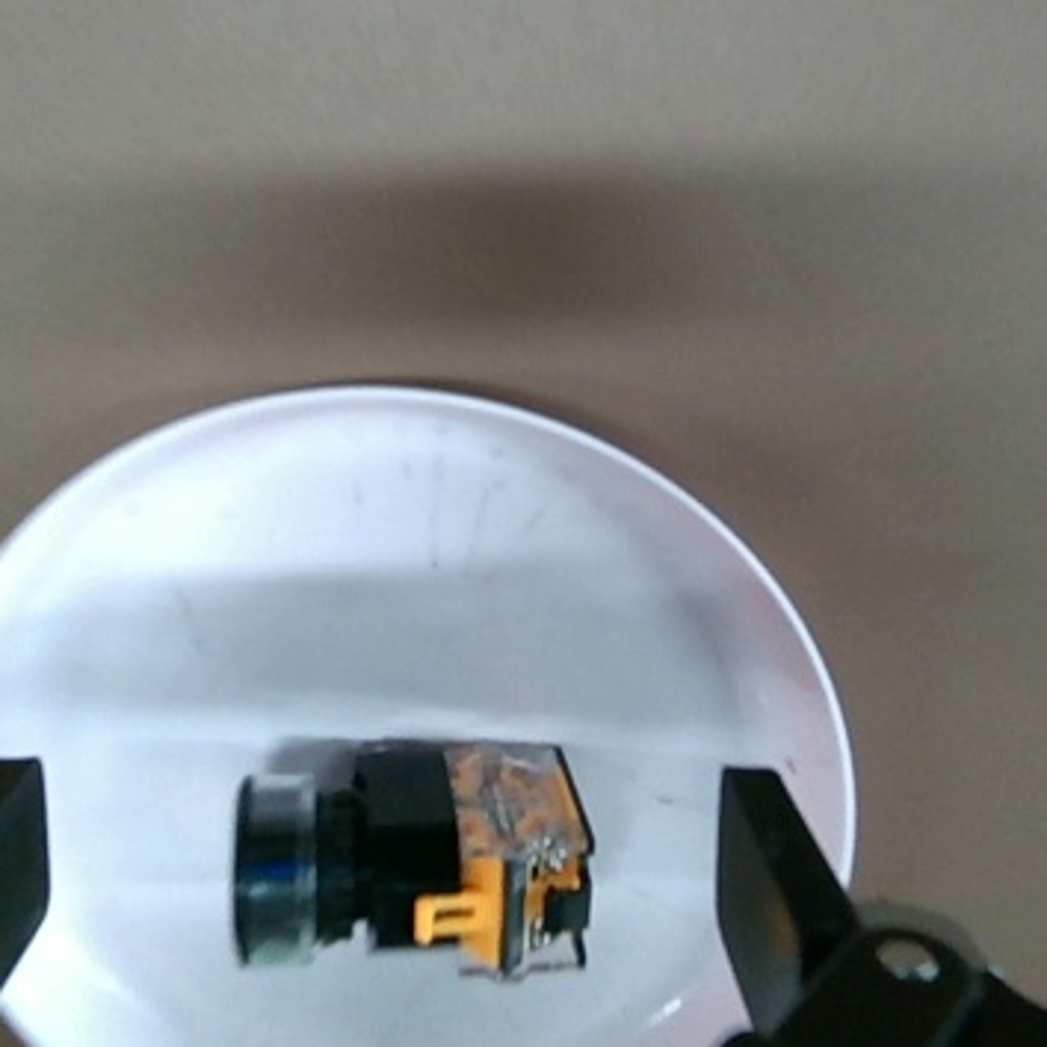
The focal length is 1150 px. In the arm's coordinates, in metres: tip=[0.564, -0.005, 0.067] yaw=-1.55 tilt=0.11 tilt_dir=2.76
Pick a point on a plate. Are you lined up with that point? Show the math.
Plate: at (403, 519)
Spot straight below the gripper: (426, 599)
Error right in the picture ≈ -0.005 m
Error up in the picture ≈ 0.017 m
Picture right, in the arm's axes = (cos(yaw), sin(yaw)) = (cos(-1.55), sin(-1.55)) = (0.021, -1.000)
Picture up, in the arm's axes = (-sin(yaw), cos(yaw)) = (1.000, 0.021)
Move = error right × picture right + error up × picture up = -0.005 × (0.021, -1.000) + 0.017 × (1.000, 0.021) = (0.017, 0.005) m
Target = tip + move = (0.564, -0.005) + (0.017, 0.005) = (0.581, 0.000) m
Distance to move = √(0.017² + 0.005²) = 0.018 m
Lined up (within 0.02 m)? 0.018 < 0.02, so yes
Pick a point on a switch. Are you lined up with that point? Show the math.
Switch: at (421, 856)
Spot straight below the gripper: (426, 599)
Error right in the picture ≈ 0.000 m
Error up in the picture ≈ -0.038 m
Picture right, in the arm's axes = (cos(yaw), sin(yaw)) = (cos(-1.55), sin(-1.55)) = (0.021, -1.000)
Picture up, in the arm's axes = (-sin(yaw), cos(yaw)) = (1.000, 0.021)
Move = error right × picture right + error up × picture up = 0.000 × (0.021, -1.000) + (-0.038) × (1.000, 0.021) = (-0.038, -0.001) m
Target = tip + move = (0.564, -0.005) + (-0.038, -0.001) = (0.526, -0.006) m
Distance to move = √((-0.038)² + (-0.001)²) = 0.038 m
Lined up (within 0.02 m)? 0.038 ≥ 0.02, so no
